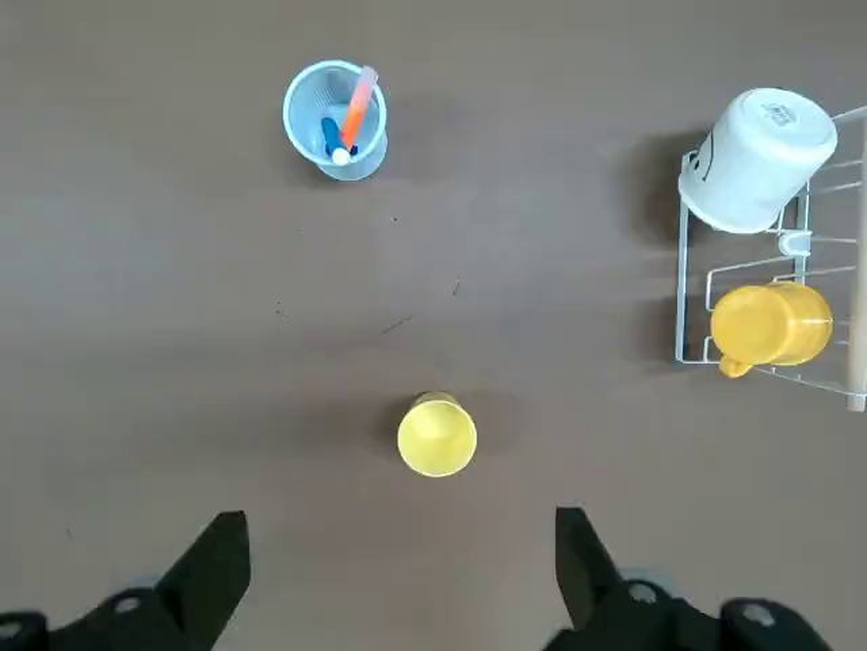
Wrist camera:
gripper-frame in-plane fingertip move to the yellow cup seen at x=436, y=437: right: 0.9 centimeters, down: 10.0 centimeters
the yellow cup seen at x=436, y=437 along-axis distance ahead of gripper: 36.8 centimeters
